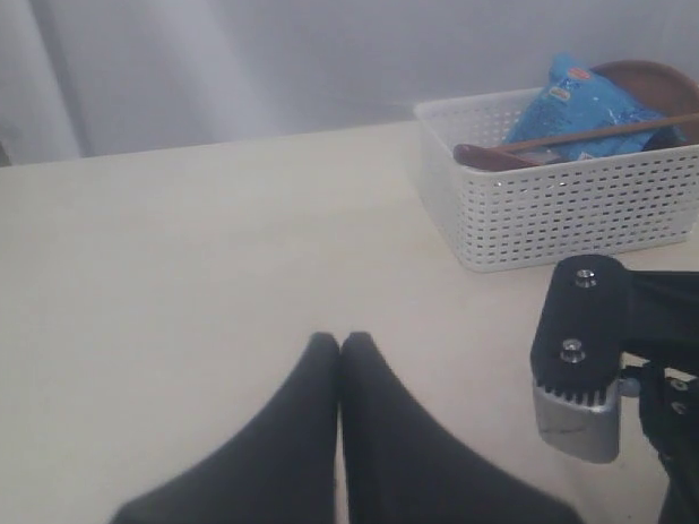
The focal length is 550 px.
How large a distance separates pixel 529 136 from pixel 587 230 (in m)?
0.11

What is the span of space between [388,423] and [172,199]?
56.2cm

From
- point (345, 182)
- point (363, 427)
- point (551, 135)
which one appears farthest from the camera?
point (345, 182)

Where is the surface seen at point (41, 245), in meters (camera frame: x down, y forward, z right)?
(-0.017, 0.541, -0.299)

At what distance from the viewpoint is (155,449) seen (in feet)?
1.14

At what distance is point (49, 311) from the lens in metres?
0.46

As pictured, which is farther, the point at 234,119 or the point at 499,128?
the point at 234,119

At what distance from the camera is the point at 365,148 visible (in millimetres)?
676

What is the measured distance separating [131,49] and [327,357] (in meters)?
0.64

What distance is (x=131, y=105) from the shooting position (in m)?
0.67

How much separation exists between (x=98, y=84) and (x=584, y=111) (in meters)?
0.53

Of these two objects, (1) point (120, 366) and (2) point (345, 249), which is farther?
(2) point (345, 249)

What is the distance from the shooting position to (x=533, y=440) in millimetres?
339

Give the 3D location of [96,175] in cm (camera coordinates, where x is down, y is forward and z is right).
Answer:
(-10.2, 65.6, -29.9)

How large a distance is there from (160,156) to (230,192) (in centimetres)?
14.7

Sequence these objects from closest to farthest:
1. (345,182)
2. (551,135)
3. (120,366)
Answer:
(120,366) < (551,135) < (345,182)

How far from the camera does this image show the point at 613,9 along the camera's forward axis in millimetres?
707

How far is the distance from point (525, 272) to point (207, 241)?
290mm

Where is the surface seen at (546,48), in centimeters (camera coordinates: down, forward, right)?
(-28.0, 72.4, 25.8)

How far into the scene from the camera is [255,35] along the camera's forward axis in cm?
64.9

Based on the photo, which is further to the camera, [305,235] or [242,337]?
[305,235]

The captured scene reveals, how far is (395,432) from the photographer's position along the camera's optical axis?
0.256 feet

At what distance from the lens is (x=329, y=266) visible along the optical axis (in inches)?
19.16
